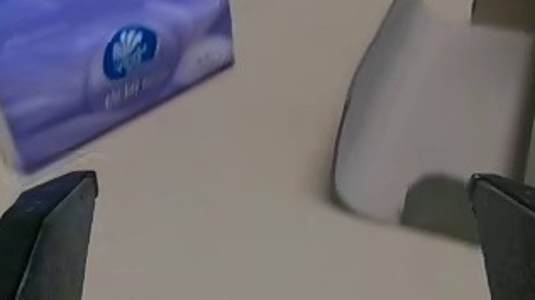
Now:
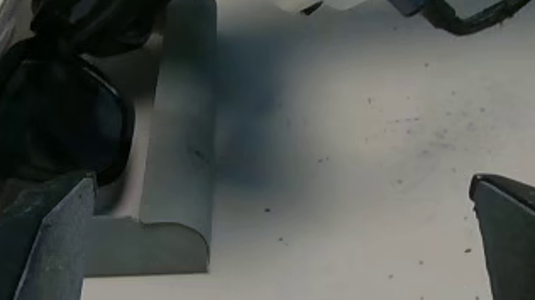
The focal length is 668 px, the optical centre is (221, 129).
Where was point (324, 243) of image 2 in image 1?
out of view
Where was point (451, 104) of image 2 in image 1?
out of view
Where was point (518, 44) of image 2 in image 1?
out of view
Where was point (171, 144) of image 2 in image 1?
out of view
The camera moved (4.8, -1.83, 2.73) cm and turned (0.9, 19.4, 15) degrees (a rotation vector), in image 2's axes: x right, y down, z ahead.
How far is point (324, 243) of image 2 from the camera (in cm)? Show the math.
Same point in image 1: out of view, so can't triangulate
Depth by eye ≈ 21.8 cm
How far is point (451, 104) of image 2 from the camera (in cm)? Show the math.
Same point in image 1: out of view, so can't triangulate
Depth by eye ≈ 26.6 cm
